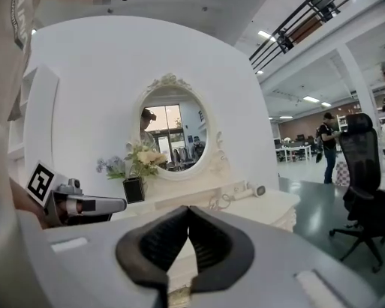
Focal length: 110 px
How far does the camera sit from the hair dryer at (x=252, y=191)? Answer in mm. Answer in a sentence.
Measured from the camera, the hair dryer at (x=252, y=191) is 591 mm away.
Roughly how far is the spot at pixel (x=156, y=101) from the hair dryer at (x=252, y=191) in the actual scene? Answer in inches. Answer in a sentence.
In the real scene, the spot at pixel (x=156, y=101) and the hair dryer at (x=252, y=191) are separated by 33.0 in, point to point.
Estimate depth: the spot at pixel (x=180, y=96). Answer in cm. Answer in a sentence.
The distance from the camera to the spot at pixel (x=180, y=96) is 76.4 cm.
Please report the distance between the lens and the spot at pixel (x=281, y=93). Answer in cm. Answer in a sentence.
The spot at pixel (x=281, y=93) has a depth from the camera of 299.0 cm.
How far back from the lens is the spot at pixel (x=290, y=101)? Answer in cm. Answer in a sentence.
The spot at pixel (x=290, y=101) is at a depth of 332.8 cm.
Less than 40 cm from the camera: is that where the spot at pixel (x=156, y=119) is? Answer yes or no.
no
